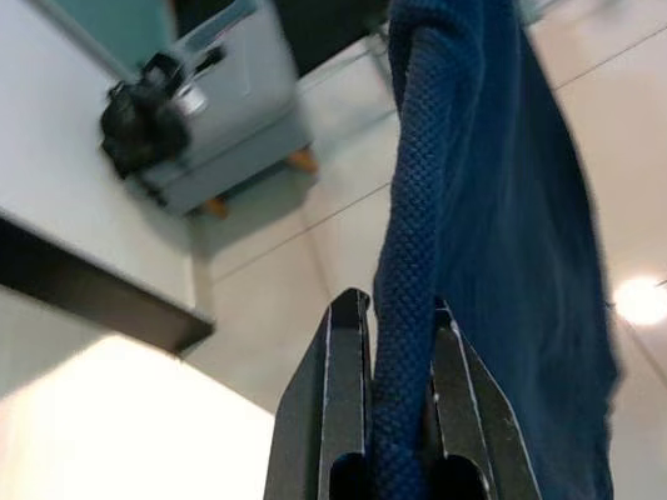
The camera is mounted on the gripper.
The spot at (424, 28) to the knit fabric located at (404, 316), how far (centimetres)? 4.9 cm
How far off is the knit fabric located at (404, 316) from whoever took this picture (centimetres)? 7.8 cm
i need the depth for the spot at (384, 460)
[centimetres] 7.0 cm
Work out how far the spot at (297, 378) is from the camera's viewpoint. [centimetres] 7.9 cm
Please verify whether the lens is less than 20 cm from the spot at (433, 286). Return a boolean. true
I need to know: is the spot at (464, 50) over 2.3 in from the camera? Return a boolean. true
